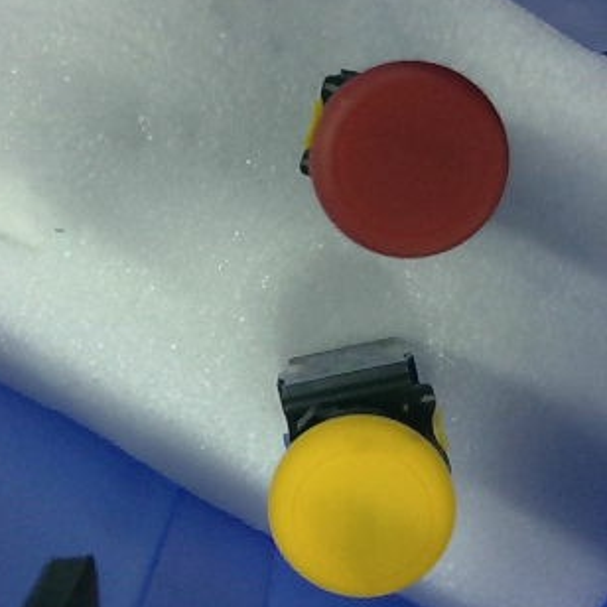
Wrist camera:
Sweeping sideways from the photo's centre, which direction gets you to the red button at (408, 146) before you hit the edge, right or left? Answer: right
With a dark bar growing down from the image's top, would the red button at (408, 146) stay uncovered longer than the yellow cap at (361, 501)? Answer: no
If this photo were flipped upside down, would the red button at (408, 146) appear above the yellow cap at (361, 501)? Answer: no
